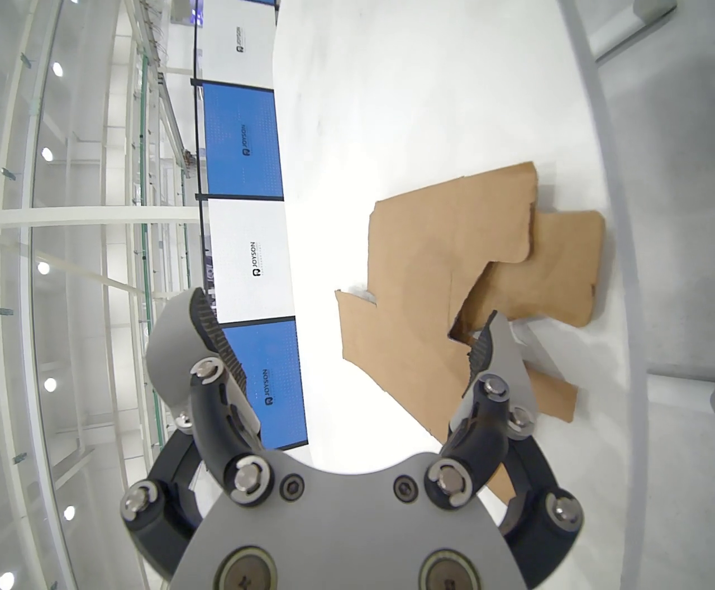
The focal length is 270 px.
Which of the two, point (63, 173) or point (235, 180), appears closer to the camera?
point (235, 180)

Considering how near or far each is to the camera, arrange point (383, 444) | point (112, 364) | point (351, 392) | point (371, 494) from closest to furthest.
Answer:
point (371, 494) < point (383, 444) < point (351, 392) < point (112, 364)

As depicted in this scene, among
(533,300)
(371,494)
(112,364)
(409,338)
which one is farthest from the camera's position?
(112,364)

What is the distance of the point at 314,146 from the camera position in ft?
1.259

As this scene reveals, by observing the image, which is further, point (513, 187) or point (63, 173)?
point (63, 173)

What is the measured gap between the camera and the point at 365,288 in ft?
0.861

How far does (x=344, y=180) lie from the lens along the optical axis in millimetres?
289

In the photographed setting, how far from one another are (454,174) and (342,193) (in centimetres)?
17.4

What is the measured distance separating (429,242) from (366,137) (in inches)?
5.17

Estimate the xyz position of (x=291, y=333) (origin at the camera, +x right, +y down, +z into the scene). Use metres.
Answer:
(-0.637, 0.358, 3.037)

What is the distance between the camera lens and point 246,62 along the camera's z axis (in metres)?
3.199

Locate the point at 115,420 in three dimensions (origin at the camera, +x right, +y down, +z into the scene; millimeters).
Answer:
(-4458, 2285, 4856)

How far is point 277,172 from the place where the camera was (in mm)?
3223

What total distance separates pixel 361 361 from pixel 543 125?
0.222 m

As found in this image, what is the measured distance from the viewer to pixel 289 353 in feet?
9.882

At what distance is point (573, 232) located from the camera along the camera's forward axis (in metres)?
0.094

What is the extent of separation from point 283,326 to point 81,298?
14.283 feet

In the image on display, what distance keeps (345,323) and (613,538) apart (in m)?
0.240

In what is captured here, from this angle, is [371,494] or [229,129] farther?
[229,129]

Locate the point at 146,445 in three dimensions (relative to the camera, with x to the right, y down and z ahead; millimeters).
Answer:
(-4064, 2896, 5141)

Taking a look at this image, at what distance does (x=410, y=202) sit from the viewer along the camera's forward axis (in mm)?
180

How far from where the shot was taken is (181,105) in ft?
15.724

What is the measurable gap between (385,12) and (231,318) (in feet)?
9.751
